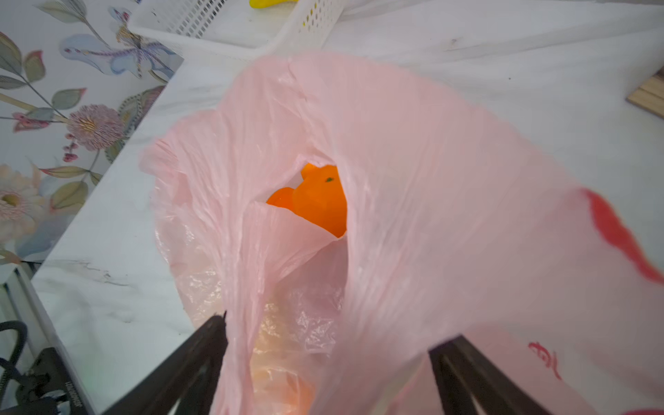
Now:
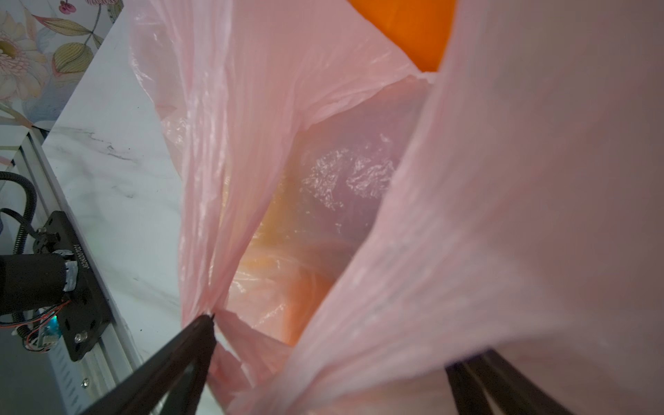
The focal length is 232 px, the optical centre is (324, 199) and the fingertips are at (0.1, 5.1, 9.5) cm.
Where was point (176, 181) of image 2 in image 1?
[175, 303]
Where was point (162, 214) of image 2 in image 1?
[160, 335]
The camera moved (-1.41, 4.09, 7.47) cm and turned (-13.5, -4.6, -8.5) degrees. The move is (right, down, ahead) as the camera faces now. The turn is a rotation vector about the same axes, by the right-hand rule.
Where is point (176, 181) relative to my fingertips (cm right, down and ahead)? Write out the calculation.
In image 1: (175, 303)
Lens distortion: small, but non-square pixels can throw off triangulation
Depth ≈ 27.5 cm
Right of the camera = (x - centre x) × depth / focal length = (176 - 324) × 27.5 / 232 = -17.5 cm
Down from the camera = (y - centre y) × depth / focal length = (181 - 199) × 27.5 / 232 = -2.1 cm
Offset = (right, down, depth) - fingertips = (-17.5, -2.1, 27.5) - (0.1, 5.1, 9.5) = (-17.6, -7.2, 18.0) cm
Is that point where the fingertips would close? no
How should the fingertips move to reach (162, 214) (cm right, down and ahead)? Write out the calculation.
In image 1: (160, 335)
Lens distortion: small, but non-square pixels can throw off triangulation
Depth ≈ 27.5 cm
Right of the camera = (x - centre x) × depth / focal length = (162 - 324) × 27.5 / 232 = -19.2 cm
Down from the camera = (y - centre y) × depth / focal length = (214 - 199) × 27.5 / 232 = 1.8 cm
Offset = (right, down, depth) - fingertips = (-19.2, 1.8, 27.5) - (0.1, 5.1, 9.5) = (-19.3, -3.3, 18.0) cm
Is that point where the fingertips would close? no
